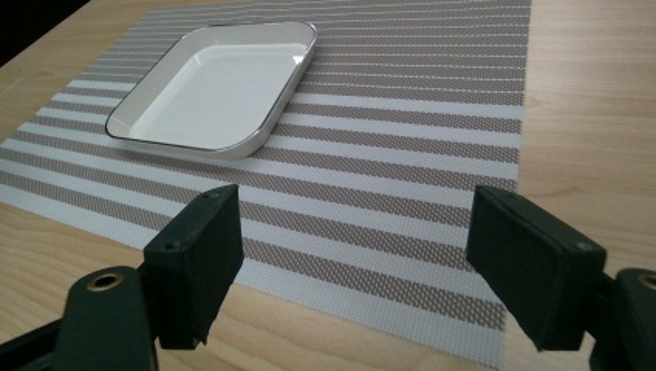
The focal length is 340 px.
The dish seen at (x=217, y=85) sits 29.8 centimetres from the camera.
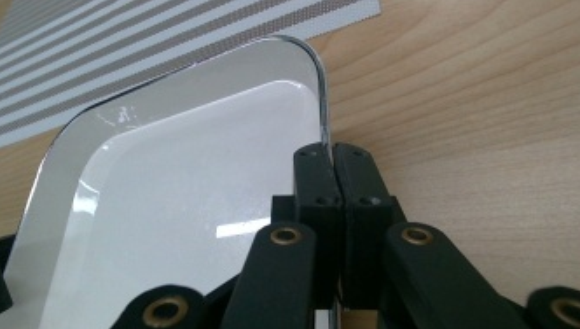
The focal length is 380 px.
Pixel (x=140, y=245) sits 18.4 centimetres from the camera.
